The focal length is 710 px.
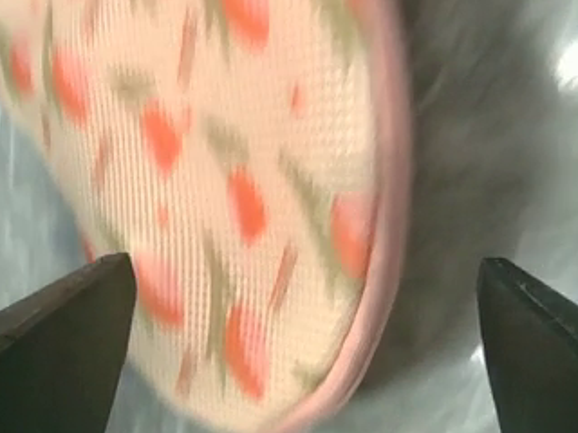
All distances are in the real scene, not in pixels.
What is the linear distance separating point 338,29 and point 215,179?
69 millimetres

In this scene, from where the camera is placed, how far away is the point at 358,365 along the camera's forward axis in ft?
0.60

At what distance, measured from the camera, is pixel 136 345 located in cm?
25.9

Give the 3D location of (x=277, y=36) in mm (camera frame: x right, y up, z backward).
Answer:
(-3, 45, -175)

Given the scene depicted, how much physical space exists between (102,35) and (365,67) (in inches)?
4.95

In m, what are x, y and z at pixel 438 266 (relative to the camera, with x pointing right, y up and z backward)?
(0.043, -0.014, -0.205)

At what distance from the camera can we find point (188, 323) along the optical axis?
0.763ft

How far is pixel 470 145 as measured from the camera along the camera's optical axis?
0.19m

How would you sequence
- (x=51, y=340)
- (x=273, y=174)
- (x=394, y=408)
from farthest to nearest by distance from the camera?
1. (x=394, y=408)
2. (x=273, y=174)
3. (x=51, y=340)

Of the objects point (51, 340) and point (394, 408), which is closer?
point (51, 340)

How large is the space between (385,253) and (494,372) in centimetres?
4.0

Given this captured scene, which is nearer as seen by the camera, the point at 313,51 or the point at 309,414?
the point at 313,51

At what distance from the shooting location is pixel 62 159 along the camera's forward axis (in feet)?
0.90

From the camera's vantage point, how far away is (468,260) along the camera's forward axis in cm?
19.7

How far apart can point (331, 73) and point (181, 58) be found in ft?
0.23

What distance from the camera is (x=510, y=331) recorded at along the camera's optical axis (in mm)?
123

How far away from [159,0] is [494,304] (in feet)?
0.47

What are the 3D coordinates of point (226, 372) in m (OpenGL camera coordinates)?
(-0.019, -0.047, -0.219)

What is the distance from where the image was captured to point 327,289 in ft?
0.58

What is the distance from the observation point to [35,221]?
39.9cm

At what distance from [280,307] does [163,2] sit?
10.1cm

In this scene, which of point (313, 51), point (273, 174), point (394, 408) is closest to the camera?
point (313, 51)

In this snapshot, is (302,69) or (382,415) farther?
(382,415)
